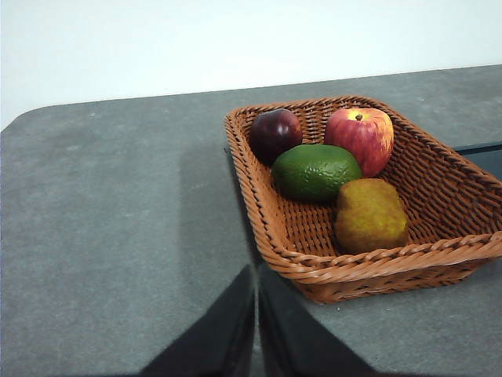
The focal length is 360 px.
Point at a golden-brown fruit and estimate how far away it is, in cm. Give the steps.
Location: (370, 216)
Edges: (336, 215), (406, 215)
Apparent size = 406 - 336 = 70 px
Real size: about 5.1 cm
Distance = focal length * real size / apparent size = 360 * 5.1 / 70 = 26.2 cm
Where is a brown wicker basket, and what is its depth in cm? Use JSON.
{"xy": [439, 177], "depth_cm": 32.1}
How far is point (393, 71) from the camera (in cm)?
76.1
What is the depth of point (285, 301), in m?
0.094
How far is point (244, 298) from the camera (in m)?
0.096
